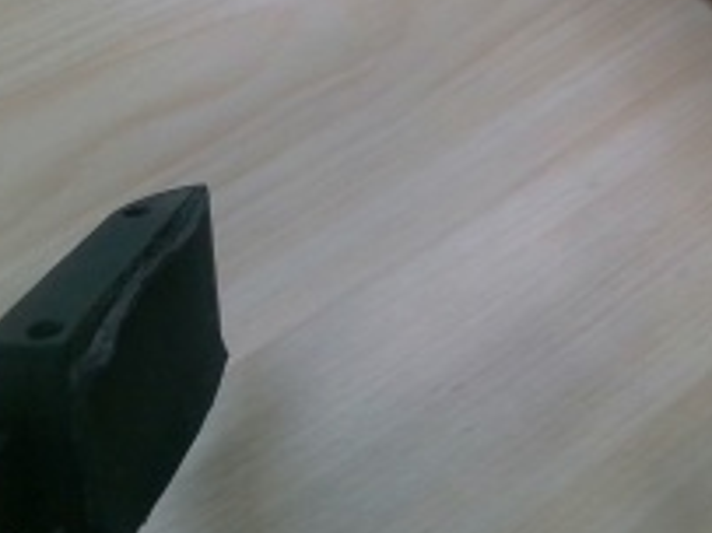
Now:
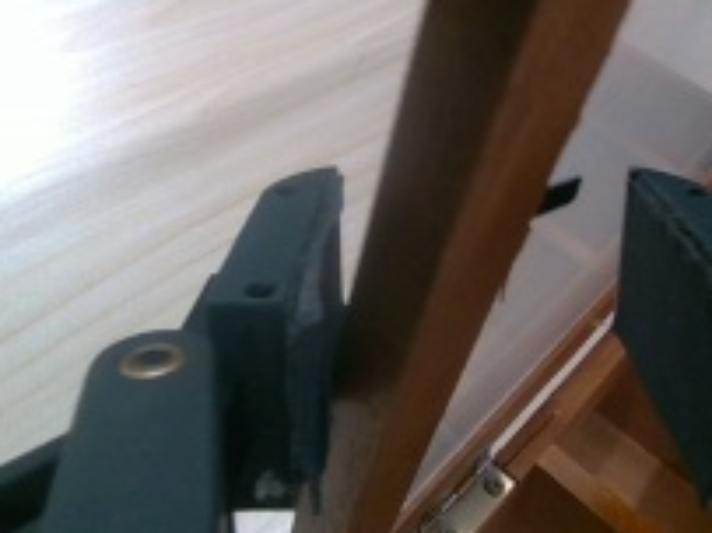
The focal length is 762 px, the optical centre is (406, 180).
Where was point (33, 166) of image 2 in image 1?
out of view
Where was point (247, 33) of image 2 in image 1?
out of view
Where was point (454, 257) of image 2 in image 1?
on the gripper
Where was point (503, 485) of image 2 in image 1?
out of view
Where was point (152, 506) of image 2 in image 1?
on the gripper
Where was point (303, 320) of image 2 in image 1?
on the gripper
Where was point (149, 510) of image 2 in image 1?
on the gripper
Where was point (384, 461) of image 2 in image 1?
on the gripper
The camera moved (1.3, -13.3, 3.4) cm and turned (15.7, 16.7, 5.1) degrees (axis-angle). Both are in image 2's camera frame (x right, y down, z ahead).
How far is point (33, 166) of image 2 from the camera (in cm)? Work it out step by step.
Match in image 1: out of view, so can't triangulate
Depth ≈ 27.4 cm
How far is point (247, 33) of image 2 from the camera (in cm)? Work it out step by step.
Match in image 1: out of view, so can't triangulate
Depth ≈ 37.2 cm
